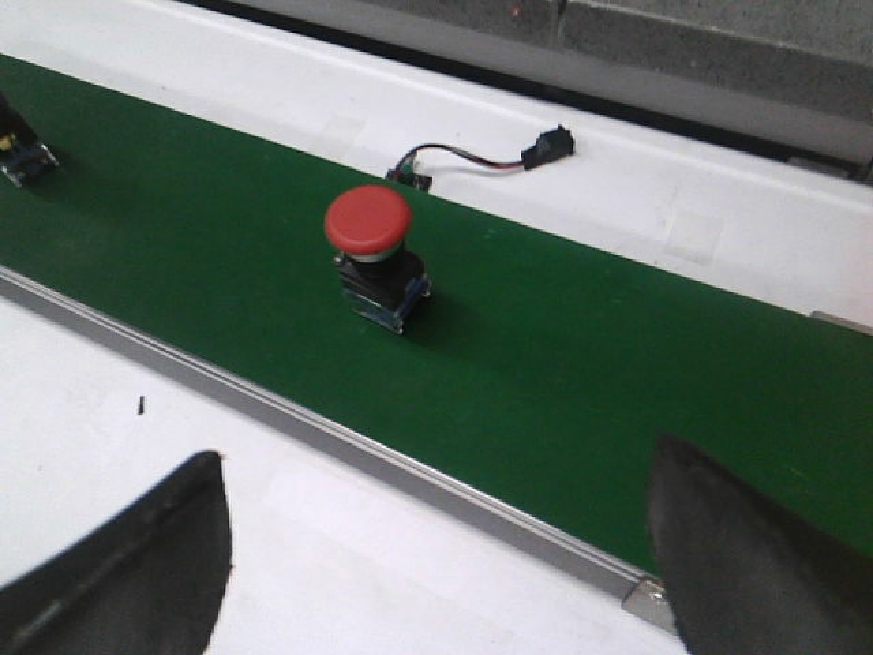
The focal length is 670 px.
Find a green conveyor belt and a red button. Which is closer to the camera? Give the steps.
Green conveyor belt: pixel (553, 351), depth ≈ 33.2 cm
Red button: pixel (368, 219), depth ≈ 28.2 cm
Compare the depths: 28.2 < 33.2
Answer: red button
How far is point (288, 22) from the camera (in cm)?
60.3
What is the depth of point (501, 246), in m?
0.37
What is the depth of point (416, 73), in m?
0.56
